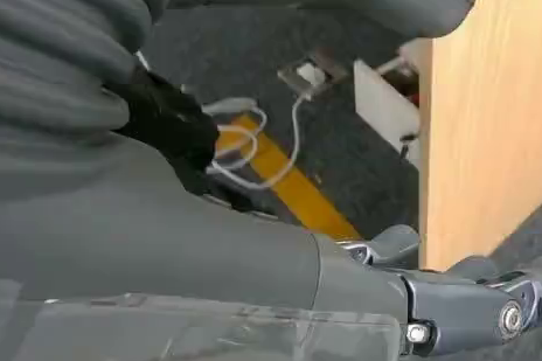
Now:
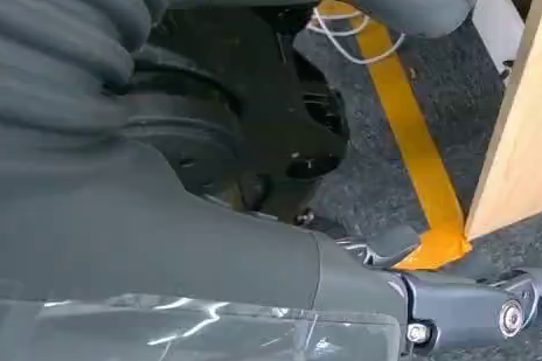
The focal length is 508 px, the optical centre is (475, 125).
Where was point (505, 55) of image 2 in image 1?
[400, 131]
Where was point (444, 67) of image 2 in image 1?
[346, 163]
